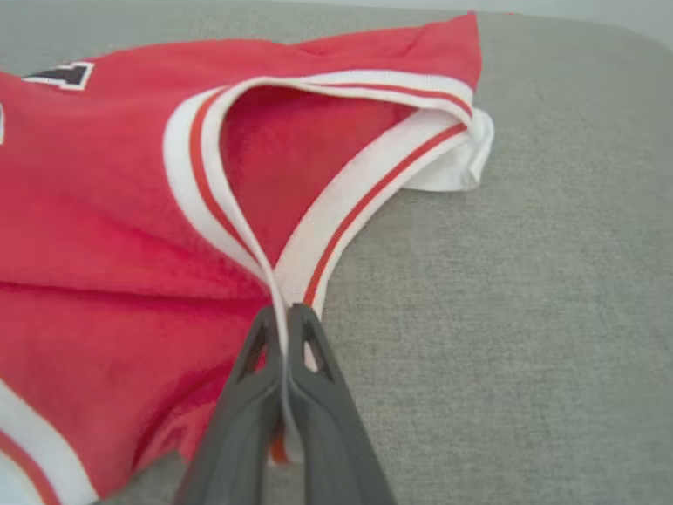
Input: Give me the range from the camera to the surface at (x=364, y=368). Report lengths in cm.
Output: 14.9 centimetres
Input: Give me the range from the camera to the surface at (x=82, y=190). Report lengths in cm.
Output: 13.1 centimetres
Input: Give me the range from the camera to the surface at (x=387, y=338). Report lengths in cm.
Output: 15.7 centimetres
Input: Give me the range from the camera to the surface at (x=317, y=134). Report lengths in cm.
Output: 16.8 centimetres
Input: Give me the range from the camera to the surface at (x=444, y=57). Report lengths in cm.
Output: 18.7 centimetres
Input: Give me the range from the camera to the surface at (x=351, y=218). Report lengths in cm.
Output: 17.0 centimetres
